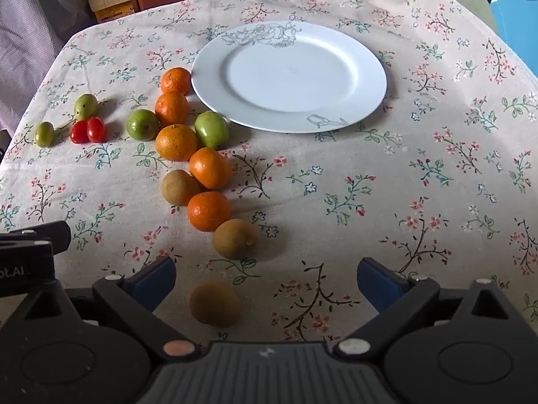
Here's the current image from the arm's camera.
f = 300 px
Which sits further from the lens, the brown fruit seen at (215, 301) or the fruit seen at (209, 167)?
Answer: The fruit.
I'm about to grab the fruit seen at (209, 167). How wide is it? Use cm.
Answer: Roughly 3.3cm.
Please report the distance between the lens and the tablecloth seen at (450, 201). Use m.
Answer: Roughly 0.215m.
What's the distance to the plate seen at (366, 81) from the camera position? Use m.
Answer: Roughly 0.283m.
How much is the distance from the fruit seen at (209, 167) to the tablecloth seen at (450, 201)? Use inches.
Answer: Roughly 7.7in.
